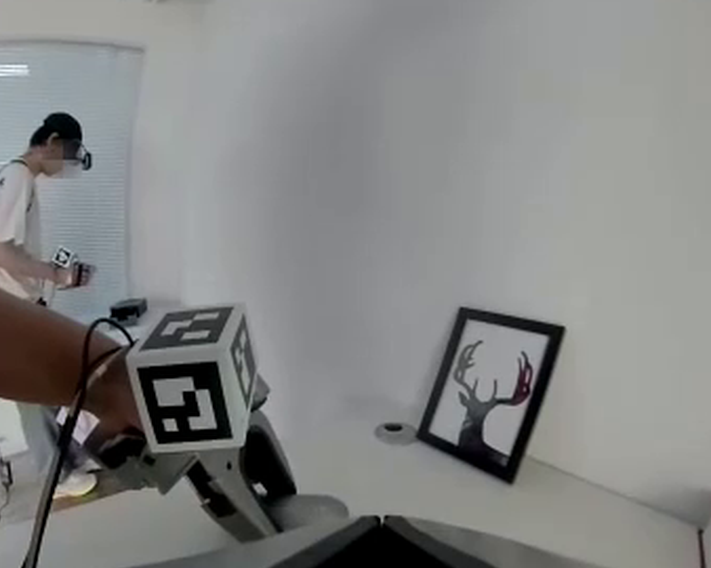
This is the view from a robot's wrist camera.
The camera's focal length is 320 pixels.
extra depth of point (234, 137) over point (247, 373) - 83.0 cm.
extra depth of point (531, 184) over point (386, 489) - 7.4 cm.
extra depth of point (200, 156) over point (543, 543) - 112.7 cm.
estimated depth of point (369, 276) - 59.5 cm.
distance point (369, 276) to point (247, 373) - 40.2 cm.
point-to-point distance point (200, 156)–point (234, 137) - 39.1 cm.
